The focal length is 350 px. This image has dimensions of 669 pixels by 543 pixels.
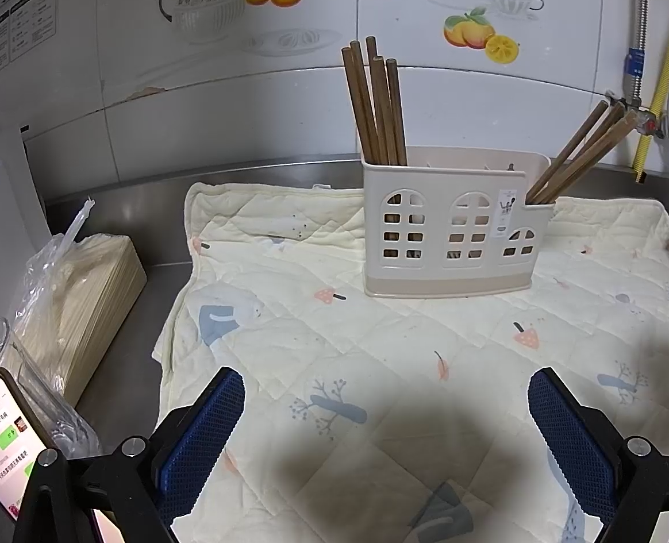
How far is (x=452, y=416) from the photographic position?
0.801 feet

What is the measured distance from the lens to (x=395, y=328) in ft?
1.08

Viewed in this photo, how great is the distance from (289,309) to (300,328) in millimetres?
29

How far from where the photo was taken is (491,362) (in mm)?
282

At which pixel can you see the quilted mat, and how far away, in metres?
(383, 359), 0.298 metres

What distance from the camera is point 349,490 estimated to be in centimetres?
20.5

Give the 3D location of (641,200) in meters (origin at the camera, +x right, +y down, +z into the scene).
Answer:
(0.492, -0.118, 0.406)

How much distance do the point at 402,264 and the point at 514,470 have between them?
0.709 ft

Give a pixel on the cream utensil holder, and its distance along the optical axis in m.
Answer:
(454, 222), 0.309 m

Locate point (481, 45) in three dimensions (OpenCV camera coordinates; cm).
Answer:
(16.4, -27.1, 33.0)

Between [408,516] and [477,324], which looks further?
[477,324]

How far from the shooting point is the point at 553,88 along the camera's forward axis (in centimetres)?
35.3

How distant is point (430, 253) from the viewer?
0.33m

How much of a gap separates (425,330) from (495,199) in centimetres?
13.8

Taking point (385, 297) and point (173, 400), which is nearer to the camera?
point (173, 400)

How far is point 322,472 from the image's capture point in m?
0.22

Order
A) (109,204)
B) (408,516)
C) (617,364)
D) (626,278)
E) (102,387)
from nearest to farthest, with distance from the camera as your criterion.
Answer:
(408,516)
(617,364)
(102,387)
(626,278)
(109,204)

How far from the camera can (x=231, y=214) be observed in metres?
0.40

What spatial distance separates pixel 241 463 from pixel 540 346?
0.28 meters
